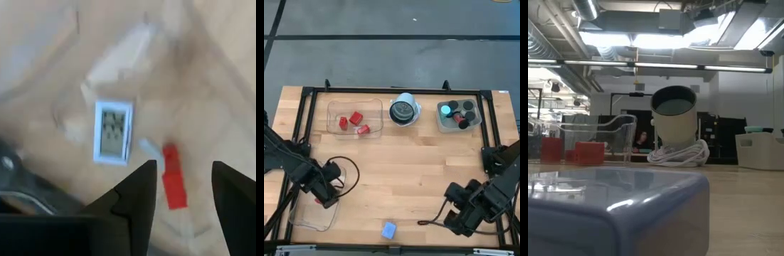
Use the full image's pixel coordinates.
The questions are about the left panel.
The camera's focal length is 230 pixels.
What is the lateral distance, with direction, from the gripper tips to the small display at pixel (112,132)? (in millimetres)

left: 59 millimetres

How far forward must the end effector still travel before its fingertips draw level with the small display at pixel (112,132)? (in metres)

0.114 metres

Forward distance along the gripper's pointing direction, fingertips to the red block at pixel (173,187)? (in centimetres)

6.6 centimetres

